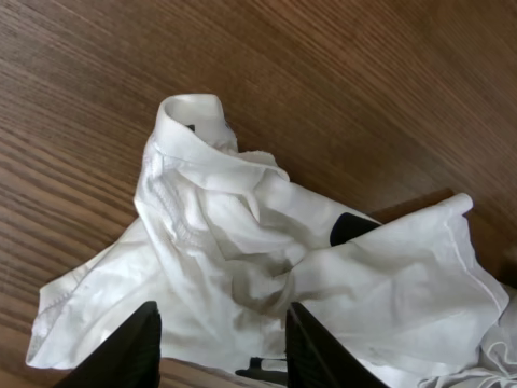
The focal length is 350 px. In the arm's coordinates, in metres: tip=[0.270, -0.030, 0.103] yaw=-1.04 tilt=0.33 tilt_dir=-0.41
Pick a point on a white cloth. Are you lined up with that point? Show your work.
White cloth: at (223, 253)
Going straight down, the gripper lands at: (176, 215)
Offset right in the image ~ 0.028 m
Offset up in the image ~ -0.028 m
Image right, in the arm's axes = (cos(yaw), sin(yaw)) = (cos(-1.04), sin(-1.04)) = (0.506, -0.862)
Image up, in the arm's axes = (-sin(yaw), cos(yaw)) = (0.862, 0.506)
Move = offset right * image right + offset up * image up = 0.028 * (0.506, -0.862) + (-0.028) * (0.862, 0.506) = (-0.010, -0.038) m
New position = tip + move = (0.270, -0.030) + (-0.010, -0.038) = (0.260, -0.068) m
Distance to move = sqrt((-0.010)**2 + (-0.038)**2) = 0.039 m
Lined up (within 0.02 m)? 0.039 >= 0.02, so no
